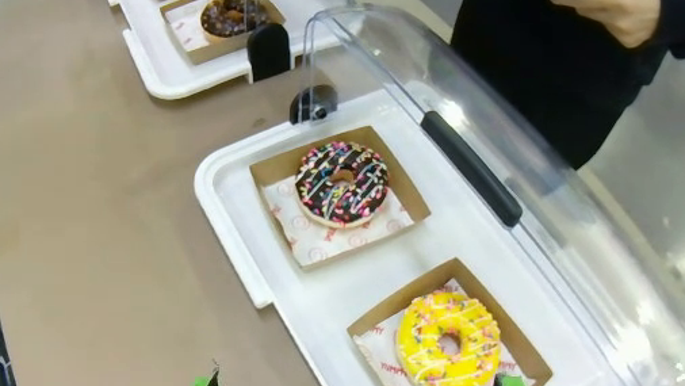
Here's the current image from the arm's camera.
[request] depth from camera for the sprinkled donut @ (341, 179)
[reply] Roughly 47.9 centimetres.
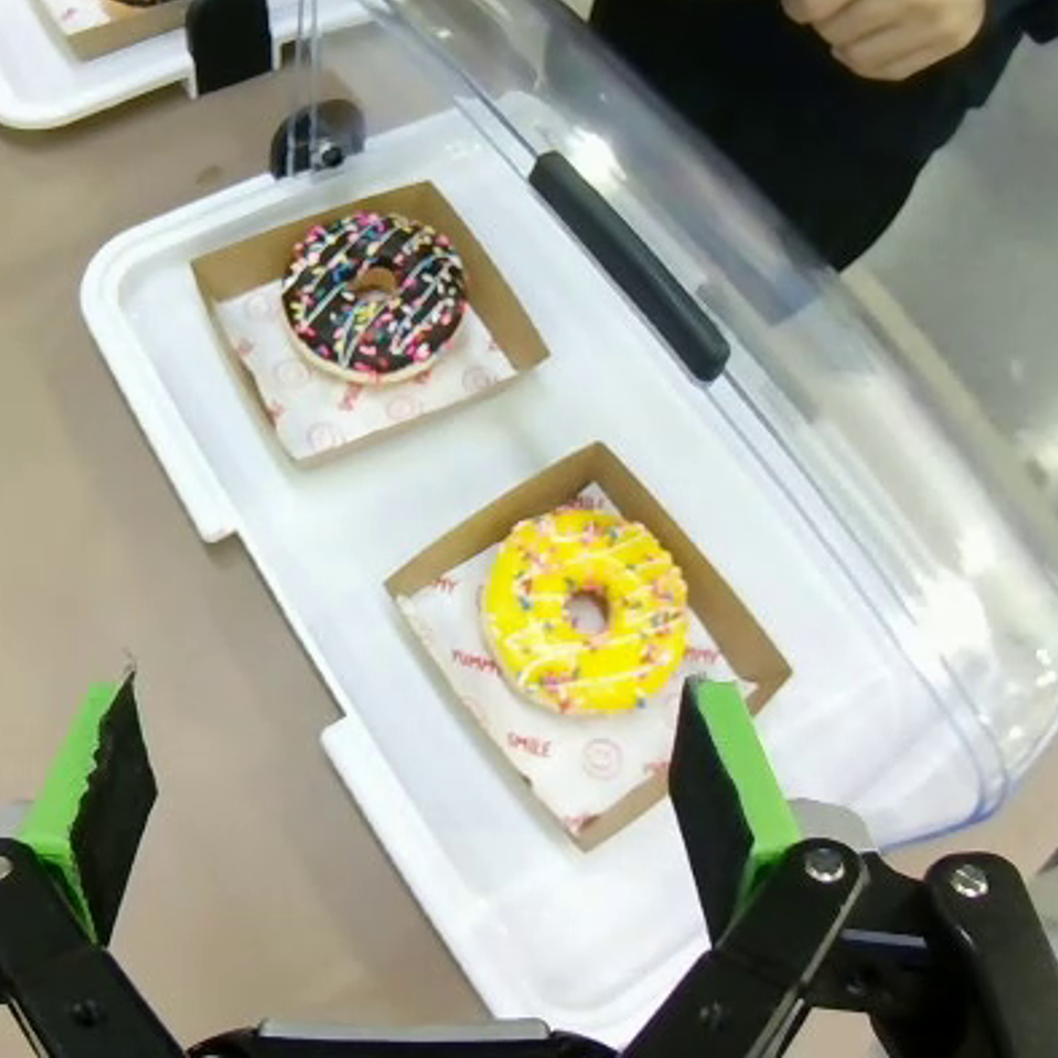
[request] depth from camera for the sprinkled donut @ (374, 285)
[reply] Roughly 48.1 centimetres.
